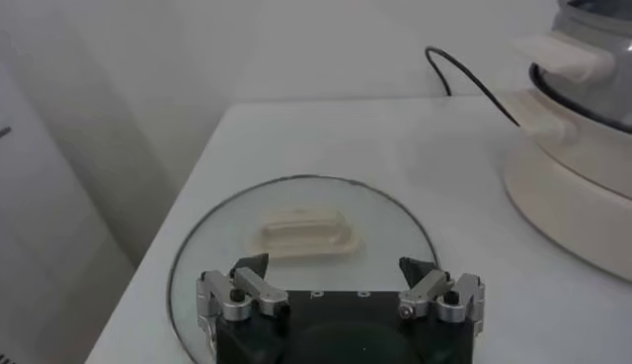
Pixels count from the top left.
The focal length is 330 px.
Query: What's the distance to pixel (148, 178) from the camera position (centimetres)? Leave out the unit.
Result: 77.5
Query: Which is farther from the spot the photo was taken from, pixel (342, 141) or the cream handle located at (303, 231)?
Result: pixel (342, 141)
